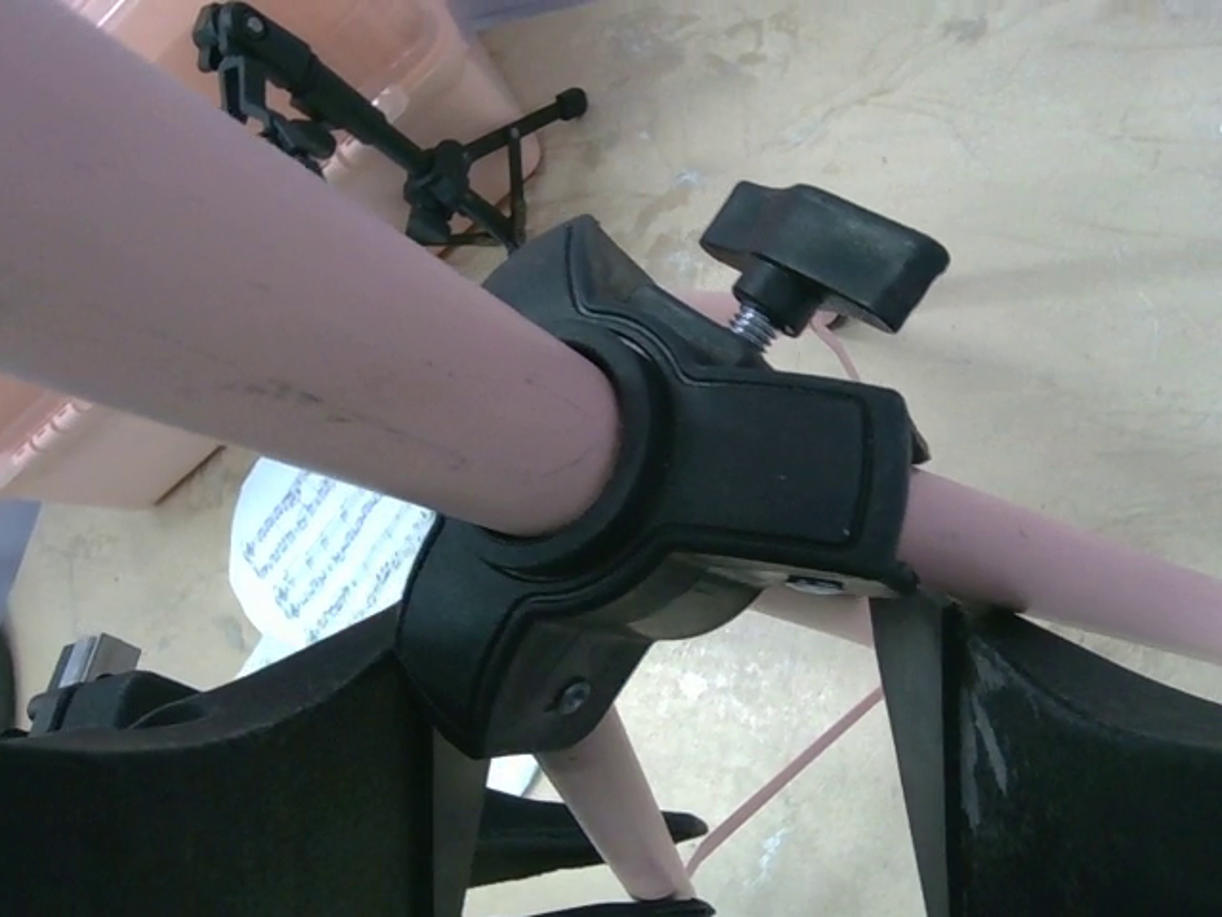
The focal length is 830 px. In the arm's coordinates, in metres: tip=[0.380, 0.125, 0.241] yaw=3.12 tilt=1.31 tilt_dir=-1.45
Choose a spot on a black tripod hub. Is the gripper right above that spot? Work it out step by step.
Black tripod hub: at (680, 478)
Going straight down, the gripper lands at: (693, 556)
Gap right in the picture ≈ 0.026 m
Gap up in the picture ≈ -0.007 m (as if seen from straight overhead; perspective puts the point's pixel above the landing spot)
Picture right, in the arm's axes = (cos(yaw), sin(yaw)) = (cos(3.12), sin(3.12)) = (-1.000, 0.022)
Picture up, in the arm's axes = (-sin(yaw), cos(yaw)) = (-0.022, -1.000)
Move = gap right * picture right + gap up * picture up = 0.026 * (-1.000, 0.022) + (-0.007) * (-0.022, -1.000) = (-0.026, 0.008) m
Target = tip + move = (0.380, 0.125) + (-0.026, 0.008) = (0.354, 0.133) m
Length of the move = sqrt((-0.026)^2 + 0.008^2) = 0.027 m
Lined up (within 0.02 m)? 0.027 >= 0.02, so no
